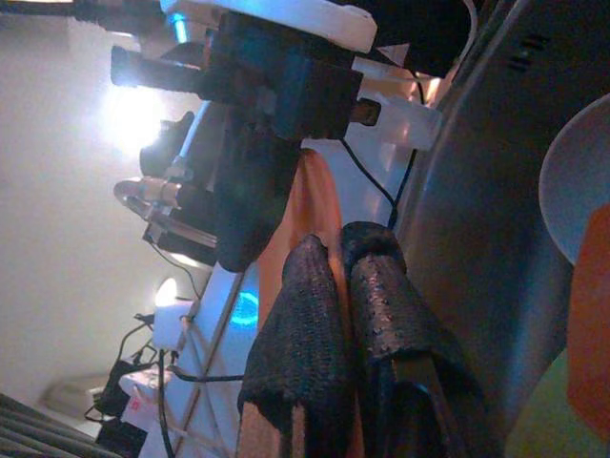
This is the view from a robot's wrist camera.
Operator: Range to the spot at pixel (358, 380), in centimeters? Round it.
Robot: 6 cm from the camera.
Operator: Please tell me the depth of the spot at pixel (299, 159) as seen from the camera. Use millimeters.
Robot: I'd say 145 mm.
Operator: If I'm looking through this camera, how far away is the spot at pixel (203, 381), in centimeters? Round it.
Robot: It's roughly 51 cm from the lens.
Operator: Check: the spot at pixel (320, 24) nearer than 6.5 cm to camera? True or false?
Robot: False
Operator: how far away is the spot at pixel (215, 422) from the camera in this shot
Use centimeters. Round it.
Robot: 52 cm from the camera.
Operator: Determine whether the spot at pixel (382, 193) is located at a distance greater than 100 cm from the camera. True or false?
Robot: False
